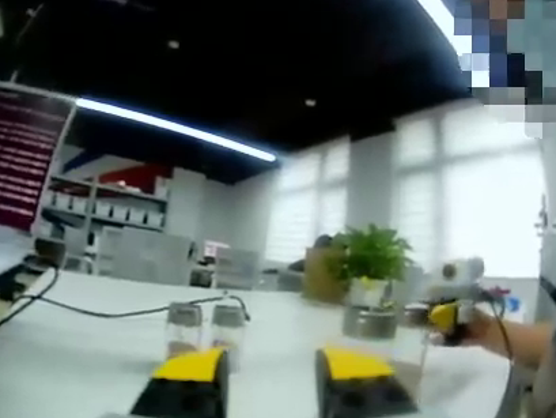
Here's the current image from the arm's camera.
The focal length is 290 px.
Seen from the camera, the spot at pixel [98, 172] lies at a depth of 180 in.
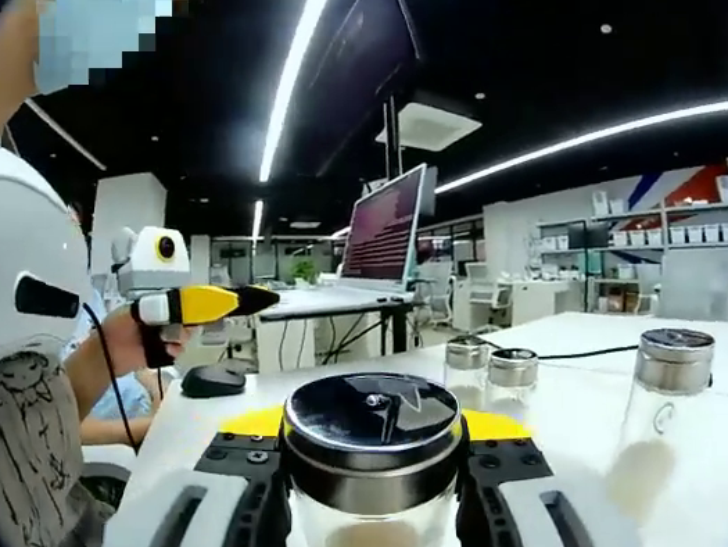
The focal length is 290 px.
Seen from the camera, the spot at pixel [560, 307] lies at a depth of 118 in.
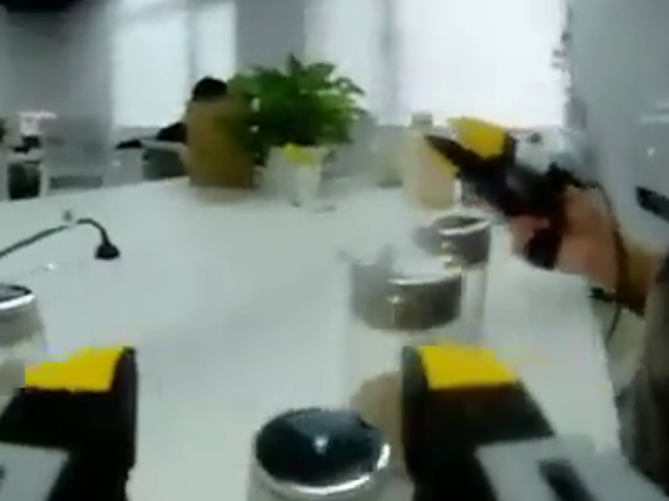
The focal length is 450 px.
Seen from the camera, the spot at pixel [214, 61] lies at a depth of 127 in.
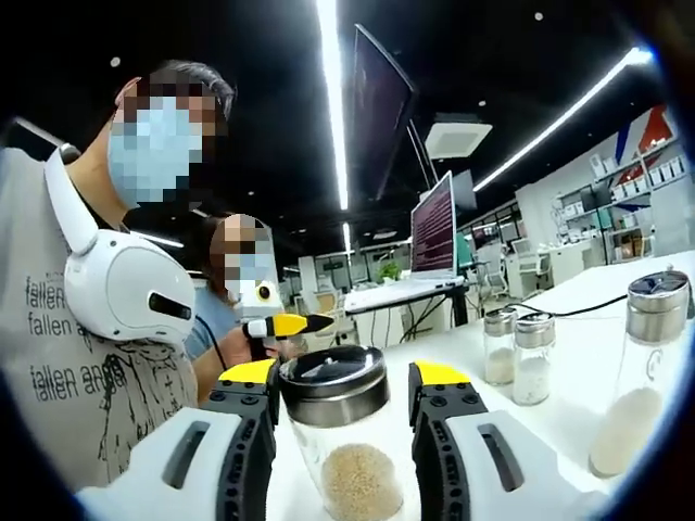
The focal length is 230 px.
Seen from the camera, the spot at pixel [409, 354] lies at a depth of 16 in.
